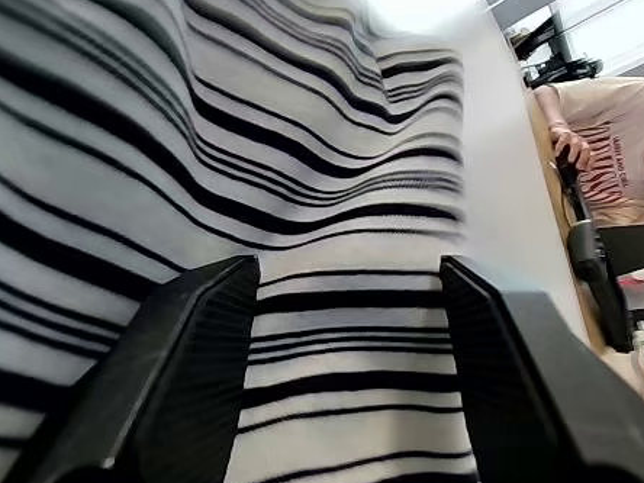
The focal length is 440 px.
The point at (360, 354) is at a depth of 10.5 centimetres.
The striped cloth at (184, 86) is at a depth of 9.9 centimetres.
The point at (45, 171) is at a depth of 7.5 centimetres.
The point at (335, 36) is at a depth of 15.6 centimetres.
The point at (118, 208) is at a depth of 8.2 centimetres.
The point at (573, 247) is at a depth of 56.2 centimetres.
